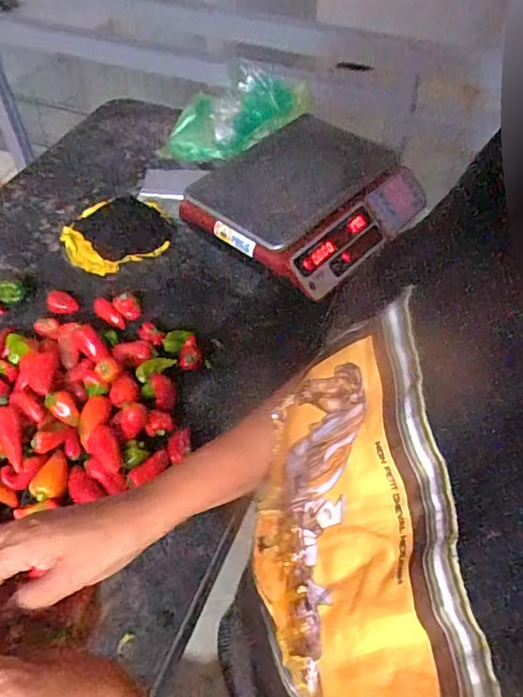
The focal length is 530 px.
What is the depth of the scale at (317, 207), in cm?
100.2
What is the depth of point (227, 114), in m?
1.109
